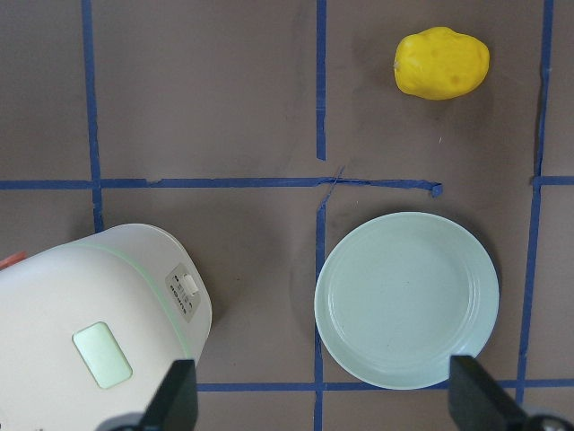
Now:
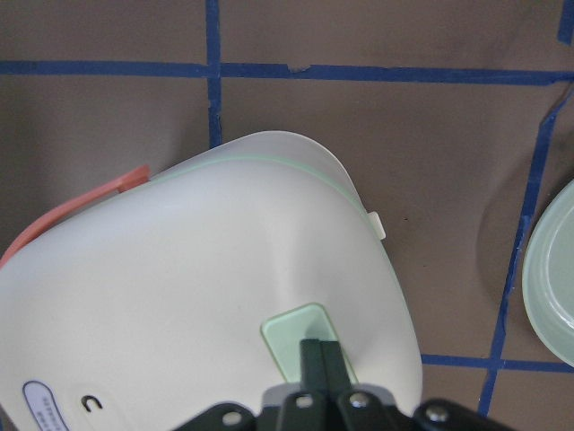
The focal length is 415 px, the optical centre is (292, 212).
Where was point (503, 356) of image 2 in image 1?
[324, 380]
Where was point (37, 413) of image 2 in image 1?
out of view
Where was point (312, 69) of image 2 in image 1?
[162, 181]
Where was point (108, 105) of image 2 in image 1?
[22, 209]
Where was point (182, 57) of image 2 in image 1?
[74, 176]
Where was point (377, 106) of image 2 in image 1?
[208, 203]
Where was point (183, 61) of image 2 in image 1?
[74, 178]
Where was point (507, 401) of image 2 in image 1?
[334, 418]
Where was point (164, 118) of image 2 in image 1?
[62, 216]
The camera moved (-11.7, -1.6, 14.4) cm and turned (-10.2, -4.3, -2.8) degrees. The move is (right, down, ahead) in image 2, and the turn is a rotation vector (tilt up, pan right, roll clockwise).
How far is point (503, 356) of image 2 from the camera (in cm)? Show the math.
In image 1: (324, 380)
Lens distortion: small
Without the rotation = (324, 380) rotated by (10.2, 4.3, 2.8) degrees = (347, 302)
Shift in x = 347 - 503 = -156 px
Pixels from centre = 347 - 292 = 55 px
Depth = (focal length * move right - pixels from centre * move ahead) / shift = (415 * (-11.7) - 55 * 14.4) / (-156) = (-4855.5 - 792) / (-156) = -5647.5 / (-156) = 36.2 cm
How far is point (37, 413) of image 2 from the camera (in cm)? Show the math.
In image 1: out of view, so can't triangulate
Depth: about 17.3 cm
